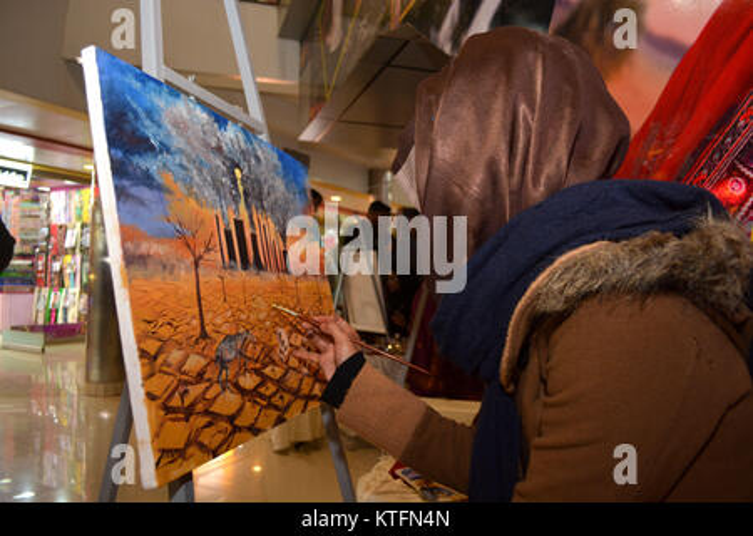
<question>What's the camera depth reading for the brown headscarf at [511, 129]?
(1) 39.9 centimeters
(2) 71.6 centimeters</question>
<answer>(2)</answer>
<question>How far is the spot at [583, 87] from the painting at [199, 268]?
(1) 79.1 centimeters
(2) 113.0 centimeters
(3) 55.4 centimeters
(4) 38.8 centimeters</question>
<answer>(3)</answer>
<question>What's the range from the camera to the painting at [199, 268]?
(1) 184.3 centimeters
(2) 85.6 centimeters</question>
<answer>(2)</answer>
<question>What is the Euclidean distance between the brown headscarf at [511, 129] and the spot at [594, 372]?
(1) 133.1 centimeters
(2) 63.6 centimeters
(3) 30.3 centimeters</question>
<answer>(3)</answer>
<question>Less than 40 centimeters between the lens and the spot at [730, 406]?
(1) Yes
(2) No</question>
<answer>(2)</answer>
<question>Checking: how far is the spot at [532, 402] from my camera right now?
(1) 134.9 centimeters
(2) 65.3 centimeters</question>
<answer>(2)</answer>
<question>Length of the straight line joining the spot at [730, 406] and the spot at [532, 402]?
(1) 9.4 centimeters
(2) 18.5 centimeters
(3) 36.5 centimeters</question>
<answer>(2)</answer>
